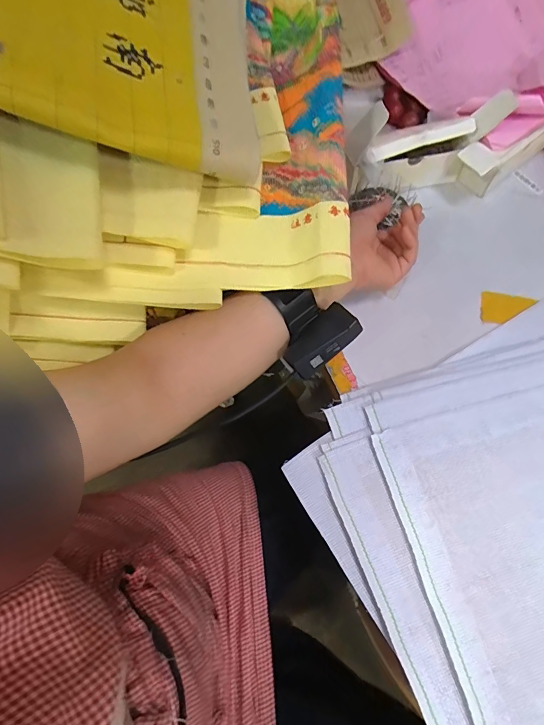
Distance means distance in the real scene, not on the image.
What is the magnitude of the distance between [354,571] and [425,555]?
63 mm

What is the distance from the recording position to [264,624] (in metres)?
0.412

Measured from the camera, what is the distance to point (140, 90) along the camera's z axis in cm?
31.1

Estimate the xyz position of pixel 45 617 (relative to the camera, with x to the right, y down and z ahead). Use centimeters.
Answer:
(-12.2, 14.1, 20.0)

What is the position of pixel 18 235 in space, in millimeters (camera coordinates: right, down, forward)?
(-168, -79, 281)

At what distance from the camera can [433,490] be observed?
0.332 m

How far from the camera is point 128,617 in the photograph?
0.295 m

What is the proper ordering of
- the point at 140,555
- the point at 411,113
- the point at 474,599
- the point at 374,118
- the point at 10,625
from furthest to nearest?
the point at 411,113 → the point at 374,118 → the point at 140,555 → the point at 474,599 → the point at 10,625

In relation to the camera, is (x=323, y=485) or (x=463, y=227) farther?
(x=463, y=227)

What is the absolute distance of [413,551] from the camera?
309mm

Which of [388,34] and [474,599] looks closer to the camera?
[474,599]

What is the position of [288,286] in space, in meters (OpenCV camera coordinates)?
(0.016, -0.060, 0.346)

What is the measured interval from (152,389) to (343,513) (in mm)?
198

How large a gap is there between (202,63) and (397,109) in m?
0.311

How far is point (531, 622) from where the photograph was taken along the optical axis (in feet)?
0.937

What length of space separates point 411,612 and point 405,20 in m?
0.708

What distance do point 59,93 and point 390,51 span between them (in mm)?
462

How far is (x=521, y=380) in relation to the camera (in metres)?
0.380

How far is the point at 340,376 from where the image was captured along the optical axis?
1.298 feet

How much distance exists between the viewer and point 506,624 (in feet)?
0.935

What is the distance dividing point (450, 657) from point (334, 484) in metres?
0.164

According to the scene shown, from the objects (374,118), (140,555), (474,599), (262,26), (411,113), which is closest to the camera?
(474,599)

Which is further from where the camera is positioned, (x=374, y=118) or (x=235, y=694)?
(x=374, y=118)
